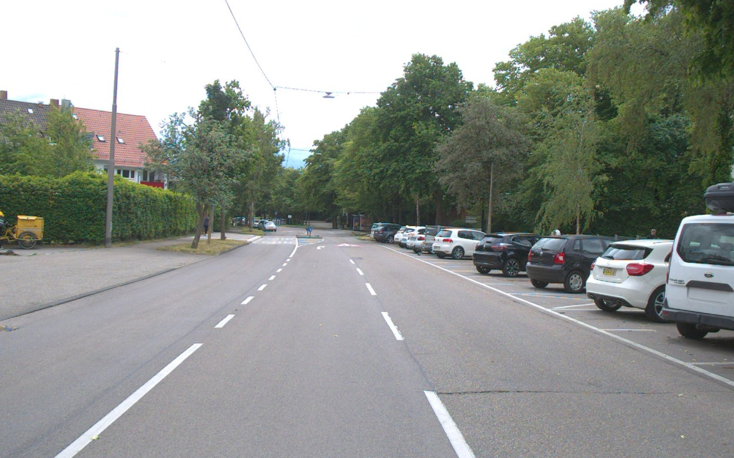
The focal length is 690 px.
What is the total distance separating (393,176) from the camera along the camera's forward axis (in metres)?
54.3

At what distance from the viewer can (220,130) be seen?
32746 mm

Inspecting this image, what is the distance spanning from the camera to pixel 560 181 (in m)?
28.7

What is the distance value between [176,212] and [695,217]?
40613mm

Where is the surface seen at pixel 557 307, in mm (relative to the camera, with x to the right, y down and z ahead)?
(3779, 1489, 13645)

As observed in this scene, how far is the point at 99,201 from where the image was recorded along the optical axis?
29986 mm

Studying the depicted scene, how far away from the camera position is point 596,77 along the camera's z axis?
22.3 m

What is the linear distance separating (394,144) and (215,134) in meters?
25.1

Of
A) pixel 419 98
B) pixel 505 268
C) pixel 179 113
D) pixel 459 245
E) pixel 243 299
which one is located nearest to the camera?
pixel 243 299

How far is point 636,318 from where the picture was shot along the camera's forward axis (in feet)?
41.5

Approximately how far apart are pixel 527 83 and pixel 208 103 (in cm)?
2576

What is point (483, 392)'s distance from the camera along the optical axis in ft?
21.7

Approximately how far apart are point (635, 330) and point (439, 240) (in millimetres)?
23512

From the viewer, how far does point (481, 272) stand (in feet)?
78.5

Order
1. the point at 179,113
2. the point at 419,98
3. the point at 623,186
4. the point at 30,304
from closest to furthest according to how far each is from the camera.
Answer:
the point at 30,304, the point at 179,113, the point at 623,186, the point at 419,98

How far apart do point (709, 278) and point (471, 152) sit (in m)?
33.4

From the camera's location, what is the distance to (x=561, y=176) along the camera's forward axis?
27.1m

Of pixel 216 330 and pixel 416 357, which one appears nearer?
pixel 416 357

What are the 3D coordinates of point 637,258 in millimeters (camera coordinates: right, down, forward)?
(4904, 516, 12491)

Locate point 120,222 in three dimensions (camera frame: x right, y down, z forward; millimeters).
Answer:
(-11765, -310, 32680)

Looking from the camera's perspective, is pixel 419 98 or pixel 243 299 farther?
pixel 419 98

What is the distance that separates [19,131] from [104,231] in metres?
21.6
